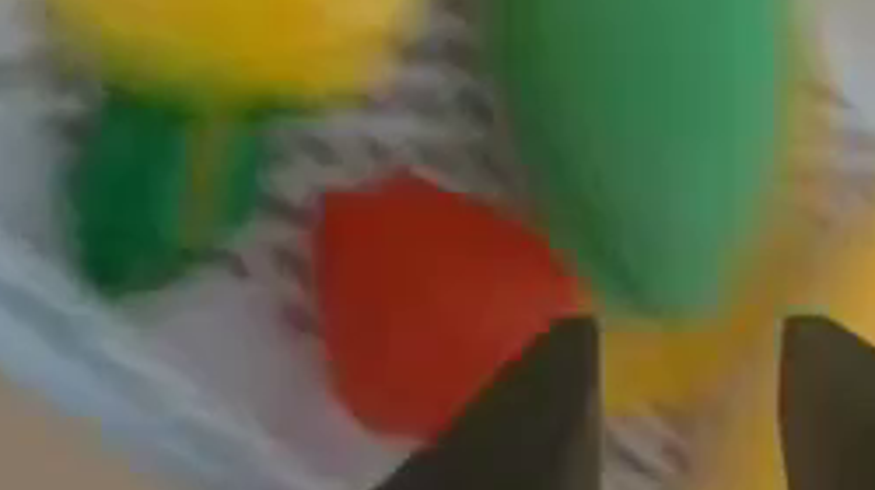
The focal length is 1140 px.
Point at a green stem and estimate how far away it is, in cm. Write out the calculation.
Position in the image: (131, 194)
Opposite edges: (146, 287), (176, 100)
Size in pixels = √((176 - 146)² + (287 - 100)²) = 189 px
True size ≈ 2.6 cm
Depth = focal length × true size / size in pixels = 1140 × 2.6 / 189 = 15.7 cm
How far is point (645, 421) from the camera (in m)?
0.204
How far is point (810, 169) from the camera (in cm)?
23.2
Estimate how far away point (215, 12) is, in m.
0.139
